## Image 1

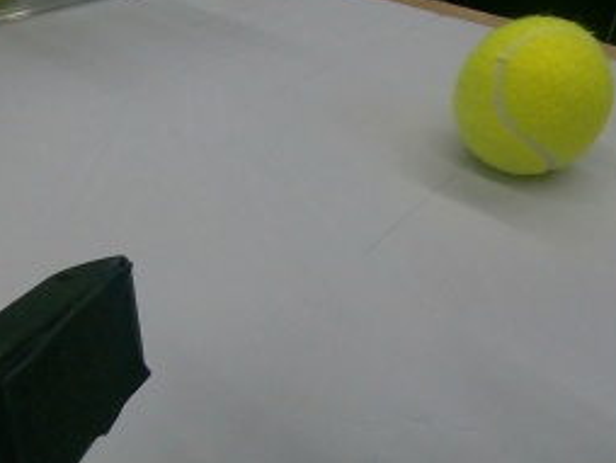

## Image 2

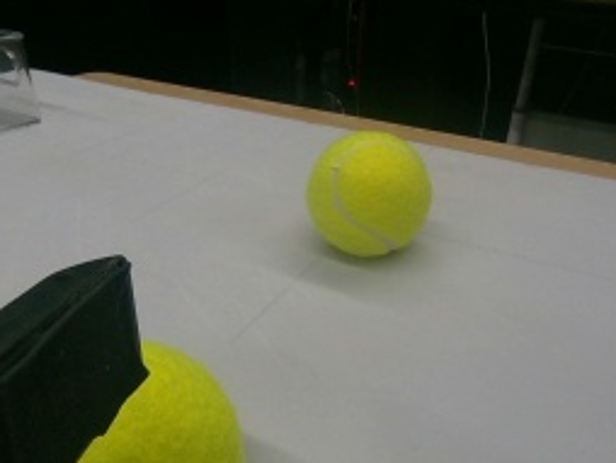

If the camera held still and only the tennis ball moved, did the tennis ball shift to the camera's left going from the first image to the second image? Yes.
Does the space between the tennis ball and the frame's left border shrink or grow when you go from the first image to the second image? Shrink.
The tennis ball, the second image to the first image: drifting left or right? Right.
